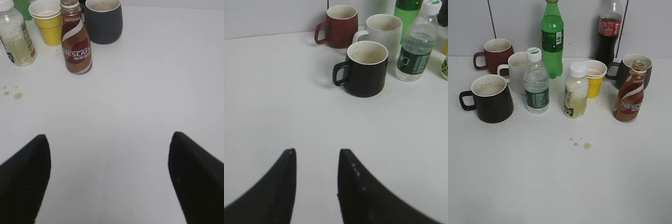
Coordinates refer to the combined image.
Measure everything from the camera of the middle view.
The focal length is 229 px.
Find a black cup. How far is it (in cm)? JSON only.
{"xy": [367, 69], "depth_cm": 43.3}
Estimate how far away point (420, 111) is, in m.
0.457
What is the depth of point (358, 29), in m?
0.681
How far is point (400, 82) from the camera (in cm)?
51.8
